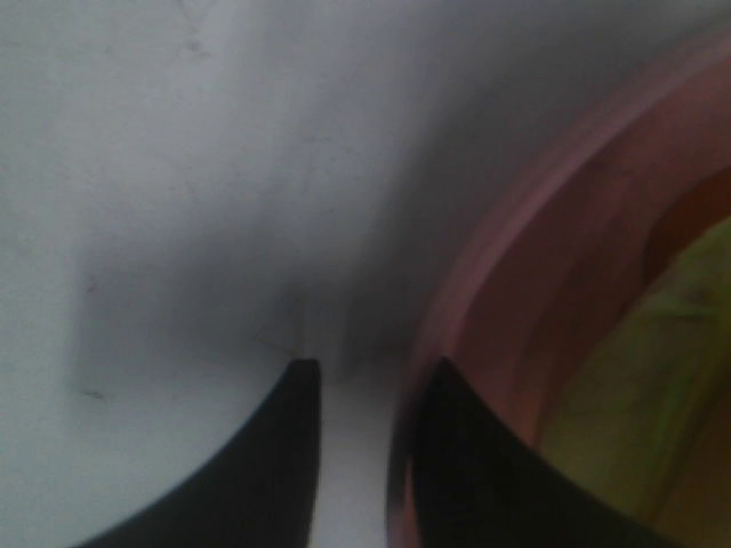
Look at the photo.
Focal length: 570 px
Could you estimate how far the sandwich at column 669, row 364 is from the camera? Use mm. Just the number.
119
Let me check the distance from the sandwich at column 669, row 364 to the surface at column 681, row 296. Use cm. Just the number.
1.4
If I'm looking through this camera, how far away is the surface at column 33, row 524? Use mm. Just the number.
138
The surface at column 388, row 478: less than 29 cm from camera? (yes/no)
yes
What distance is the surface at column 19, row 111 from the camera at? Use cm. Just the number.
11.2
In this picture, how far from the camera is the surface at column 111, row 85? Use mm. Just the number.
113
